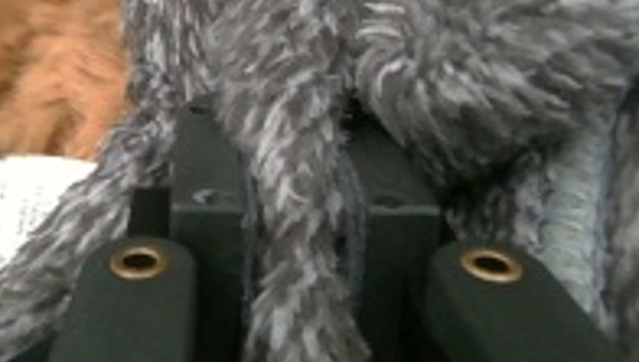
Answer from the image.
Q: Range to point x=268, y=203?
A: around 82 mm
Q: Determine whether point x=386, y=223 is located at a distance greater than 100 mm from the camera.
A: no
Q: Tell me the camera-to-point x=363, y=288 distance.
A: around 80 mm
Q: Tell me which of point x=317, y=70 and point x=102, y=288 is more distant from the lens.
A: point x=317, y=70
